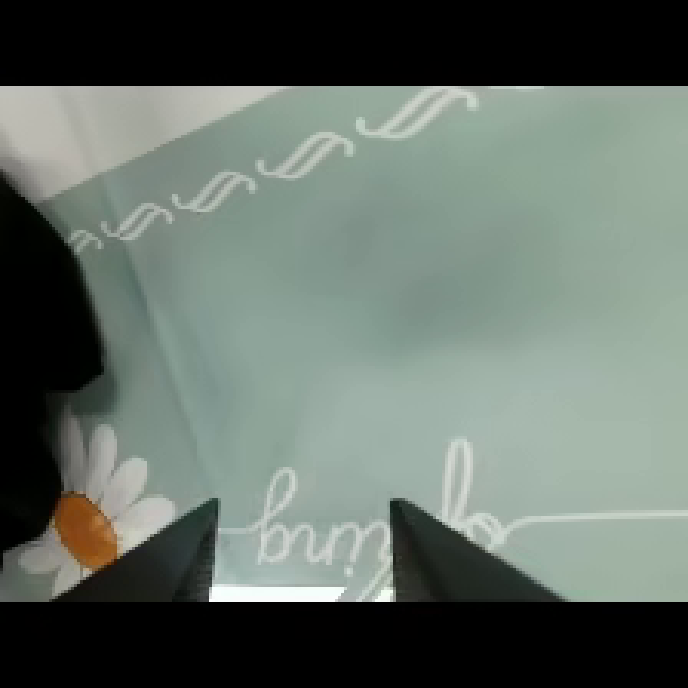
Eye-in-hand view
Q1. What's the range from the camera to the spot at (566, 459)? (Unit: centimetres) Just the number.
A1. 19.6

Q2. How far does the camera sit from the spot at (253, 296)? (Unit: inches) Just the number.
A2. 9.2

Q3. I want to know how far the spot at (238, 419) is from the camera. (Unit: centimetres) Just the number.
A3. 25.4

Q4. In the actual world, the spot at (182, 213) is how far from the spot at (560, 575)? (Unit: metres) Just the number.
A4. 0.166

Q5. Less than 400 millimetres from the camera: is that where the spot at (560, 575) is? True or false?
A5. True.

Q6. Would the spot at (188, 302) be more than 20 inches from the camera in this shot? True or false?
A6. False.

